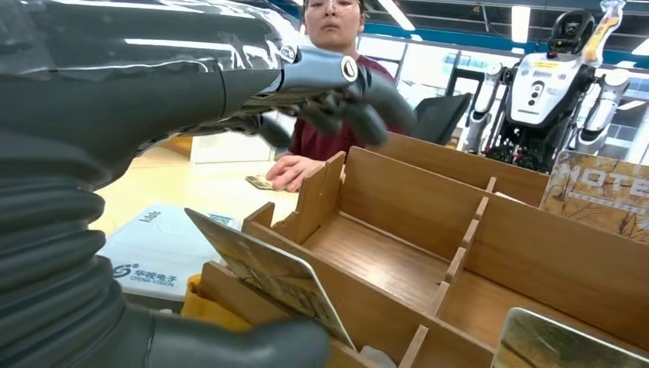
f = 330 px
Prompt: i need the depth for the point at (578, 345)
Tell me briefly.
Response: Close to 6.9 centimetres.

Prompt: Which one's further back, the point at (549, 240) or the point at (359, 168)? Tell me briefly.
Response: The point at (359, 168) is more distant.

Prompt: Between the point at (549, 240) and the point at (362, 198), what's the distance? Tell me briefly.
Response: That's roughly 10.0 centimetres.

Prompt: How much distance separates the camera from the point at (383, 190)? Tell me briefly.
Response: Estimated at 19.9 centimetres.

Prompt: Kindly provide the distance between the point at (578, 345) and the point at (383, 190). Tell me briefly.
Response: They're about 13.5 centimetres apart.

